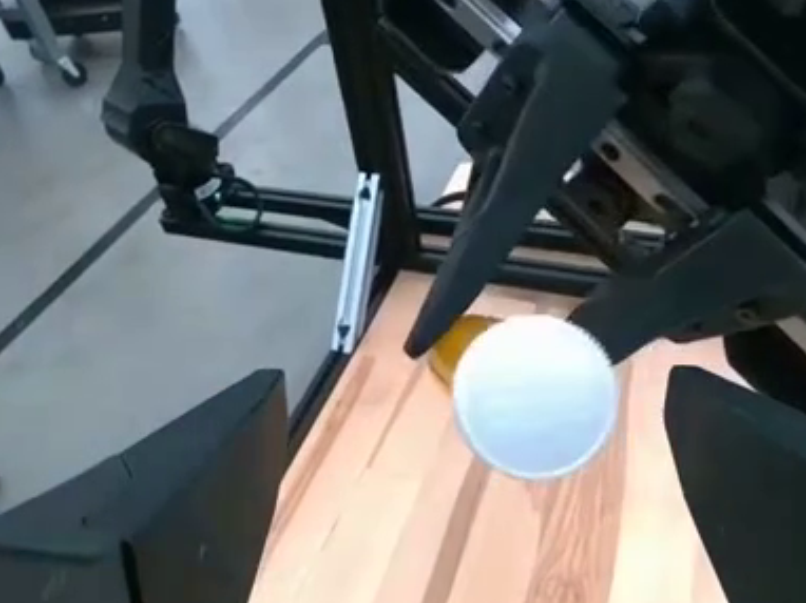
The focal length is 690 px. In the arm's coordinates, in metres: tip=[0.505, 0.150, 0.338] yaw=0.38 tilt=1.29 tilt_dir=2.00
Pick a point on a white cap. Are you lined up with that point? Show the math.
White cap: pixel (532, 395)
Where the gripper would land, going straight down: (465, 398)
Error right in the image ≈ 0.011 m
Error up in the image ≈ 0.002 m
Image right, in the arm's axes = (cos(yaw), sin(yaw)) = (cos(0.38), sin(0.38)) = (0.929, 0.371)
Image up, in the arm's axes = (-sin(yaw), cos(yaw)) = (-0.371, 0.929)
Move = error right × image right + error up × image up = 0.011 × (0.929, 0.371) + 0.002 × (-0.371, 0.929) = (0.009, 0.006) m
New position = tip + move = (0.505, 0.150) + (0.009, 0.006) = (0.514, 0.156) m
Length of the move = √(0.009² + 0.006²) = 0.011 m
Lined up (within 0.02 m)? 0.011 < 0.02, so yes
